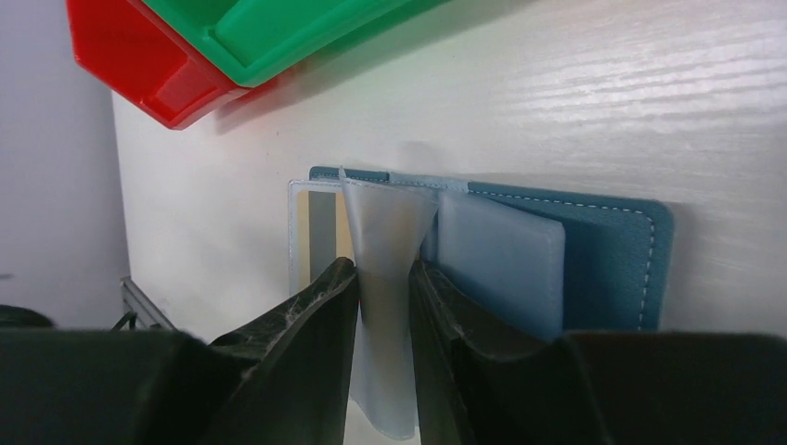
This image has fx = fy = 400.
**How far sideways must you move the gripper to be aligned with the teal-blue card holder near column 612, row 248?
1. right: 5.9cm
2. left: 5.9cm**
1.

